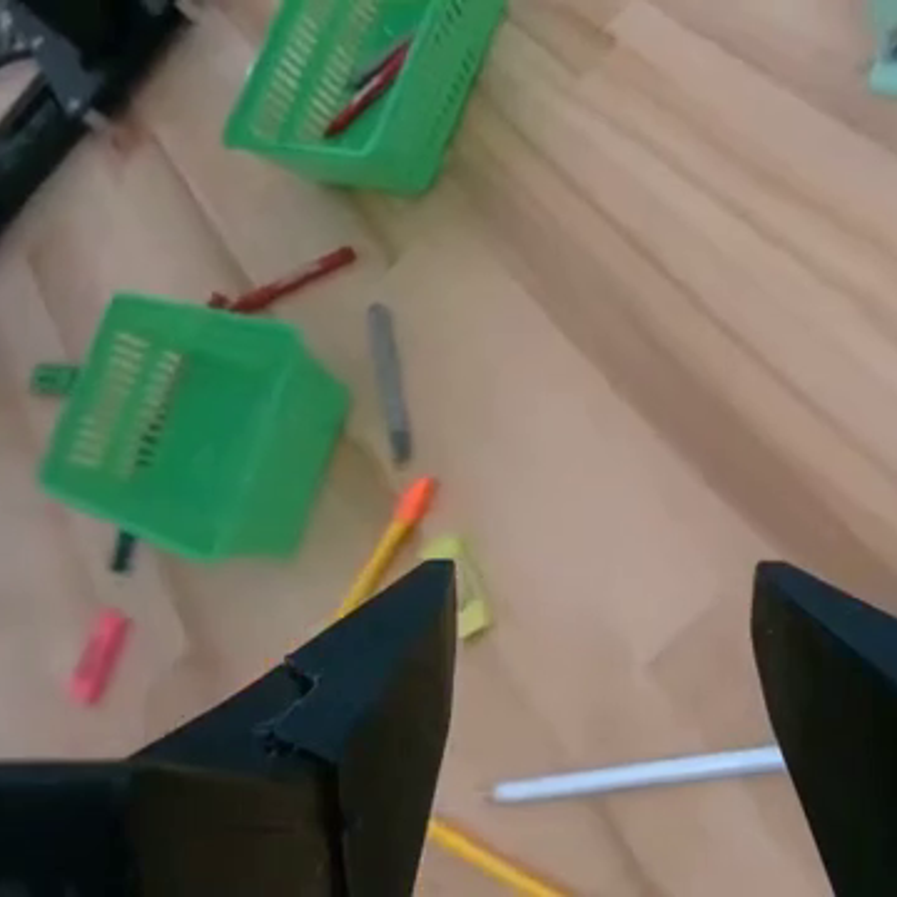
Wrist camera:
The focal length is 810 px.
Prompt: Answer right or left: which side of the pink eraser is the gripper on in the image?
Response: right

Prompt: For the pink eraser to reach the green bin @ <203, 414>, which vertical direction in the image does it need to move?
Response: up

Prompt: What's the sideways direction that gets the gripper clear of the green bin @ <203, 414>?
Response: right

